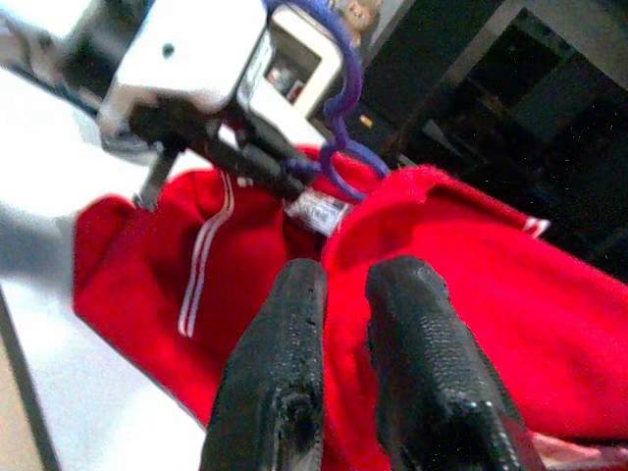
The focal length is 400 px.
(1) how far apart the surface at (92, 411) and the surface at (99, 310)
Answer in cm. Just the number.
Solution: 6
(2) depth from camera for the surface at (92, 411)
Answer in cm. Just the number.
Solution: 18
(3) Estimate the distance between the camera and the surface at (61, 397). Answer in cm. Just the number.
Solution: 18
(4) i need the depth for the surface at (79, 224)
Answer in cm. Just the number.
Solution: 25
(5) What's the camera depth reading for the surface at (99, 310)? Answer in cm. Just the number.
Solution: 22
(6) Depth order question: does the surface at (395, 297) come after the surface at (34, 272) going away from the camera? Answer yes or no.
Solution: No
